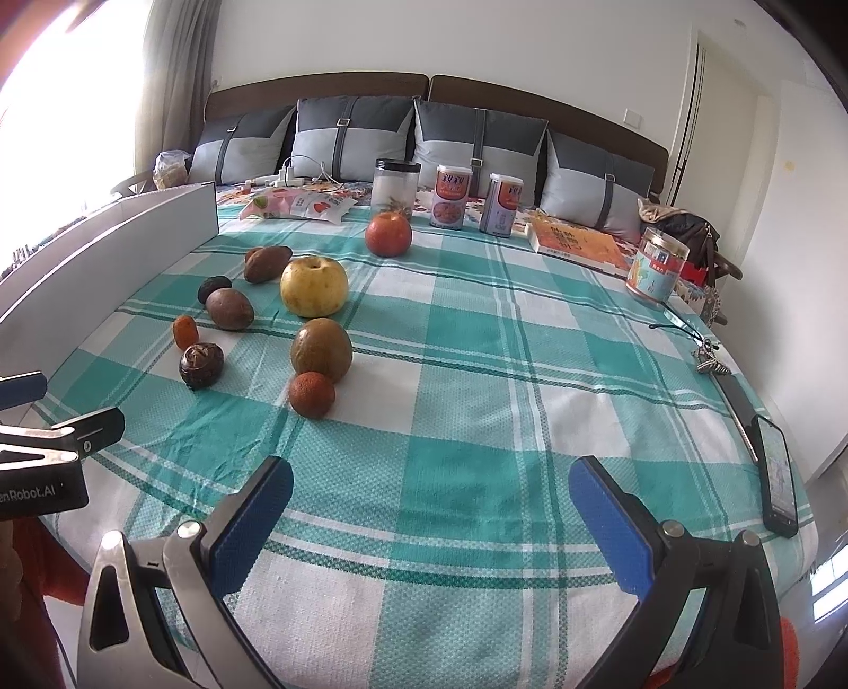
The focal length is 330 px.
### For a 0.043 m opening, is the small red fruit at (390,230) narrow enough? Answer yes or no.
No.

### the depth at the small red fruit at (390,230)?
The depth is 0.409 m.

### What depth would a depth sensor at the camera report for the book at (587,247)?
The book at (587,247) sits about 0.566 m away.

